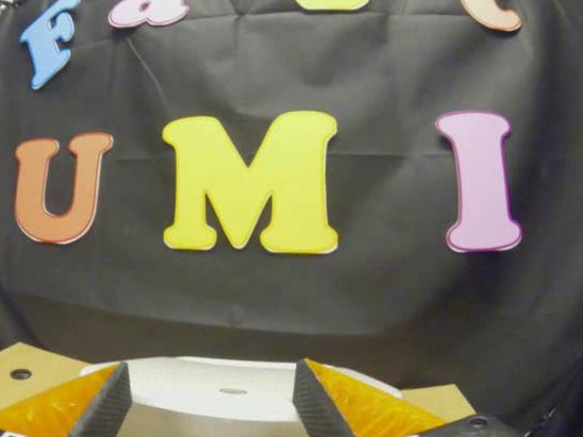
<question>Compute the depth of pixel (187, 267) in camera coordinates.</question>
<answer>about 26.6 inches</answer>
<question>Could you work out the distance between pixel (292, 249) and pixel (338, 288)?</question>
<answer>about 5.0 inches</answer>
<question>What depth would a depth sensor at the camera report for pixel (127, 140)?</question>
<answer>about 27.1 inches</answer>
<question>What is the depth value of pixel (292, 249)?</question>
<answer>about 25.9 inches</answer>
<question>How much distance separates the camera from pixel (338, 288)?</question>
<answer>about 25.3 inches</answer>
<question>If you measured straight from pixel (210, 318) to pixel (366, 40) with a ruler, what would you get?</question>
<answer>about 29.9 inches</answer>
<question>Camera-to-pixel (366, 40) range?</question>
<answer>about 25.3 inches</answer>
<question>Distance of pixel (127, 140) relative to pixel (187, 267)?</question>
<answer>about 14.1 inches</answer>
